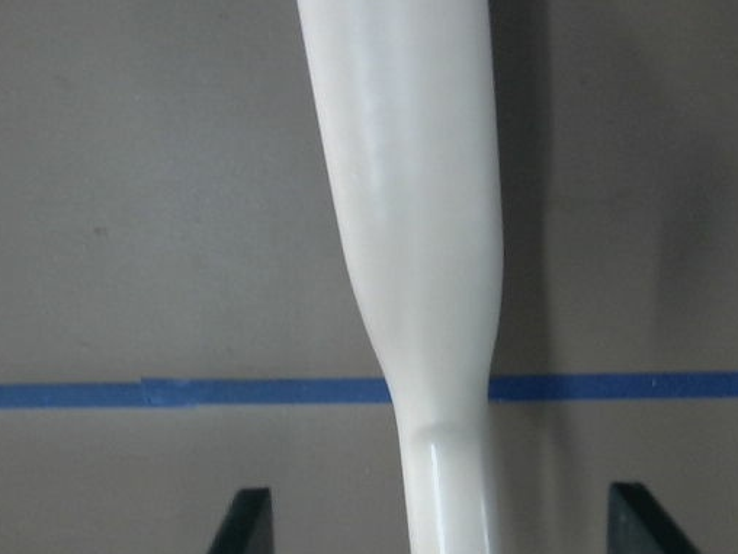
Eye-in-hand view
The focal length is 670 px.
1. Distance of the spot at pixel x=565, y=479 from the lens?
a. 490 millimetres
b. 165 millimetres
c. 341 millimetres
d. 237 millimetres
d.
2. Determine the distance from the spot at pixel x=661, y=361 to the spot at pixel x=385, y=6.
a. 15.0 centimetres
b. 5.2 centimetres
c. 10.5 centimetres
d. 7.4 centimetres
a.
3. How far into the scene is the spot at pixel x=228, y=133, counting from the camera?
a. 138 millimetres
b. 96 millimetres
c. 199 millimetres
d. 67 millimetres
c.
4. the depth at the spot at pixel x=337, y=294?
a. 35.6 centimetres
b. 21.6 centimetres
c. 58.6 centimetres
b.
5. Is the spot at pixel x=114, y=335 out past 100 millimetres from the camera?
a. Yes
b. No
a.
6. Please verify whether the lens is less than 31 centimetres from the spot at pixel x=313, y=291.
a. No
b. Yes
b.
